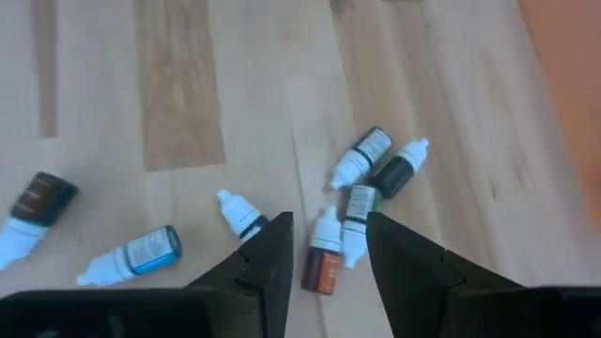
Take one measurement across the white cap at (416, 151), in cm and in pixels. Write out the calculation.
Physical size ~ 1.5 cm
Endpoints: (408, 143), (425, 160)
Apparent size = sqrt((425 - 408)**2 + (160 - 143)**2) = 24 px
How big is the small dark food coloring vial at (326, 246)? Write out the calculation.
Physical size ~ 4.8 cm
Endpoints: (316, 292), (335, 207)
Apparent size = sqrt((335 - 316)**2 + (292 - 207)**2) = 87 px
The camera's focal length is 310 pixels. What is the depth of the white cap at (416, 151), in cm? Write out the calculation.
Depth = focal length * physical size / apparent size = 310 * 1.5 / 24 = 19.4 cm
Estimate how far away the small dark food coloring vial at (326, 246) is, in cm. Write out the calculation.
Depth = focal length * physical size / apparent size = 310 * 4.8 / 87 = 17.1 cm
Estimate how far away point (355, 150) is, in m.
0.19
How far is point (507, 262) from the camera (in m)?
0.21
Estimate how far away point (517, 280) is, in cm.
20.4
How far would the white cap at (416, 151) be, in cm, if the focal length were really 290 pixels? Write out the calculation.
Depth = focal length * physical size / apparent size = 290 * 1.5 / 24 = 18.1 cm
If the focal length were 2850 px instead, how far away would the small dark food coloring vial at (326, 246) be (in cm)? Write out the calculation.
Depth = focal length * physical size / apparent size = 2850 * 4.8 / 87 = 157.2 cm
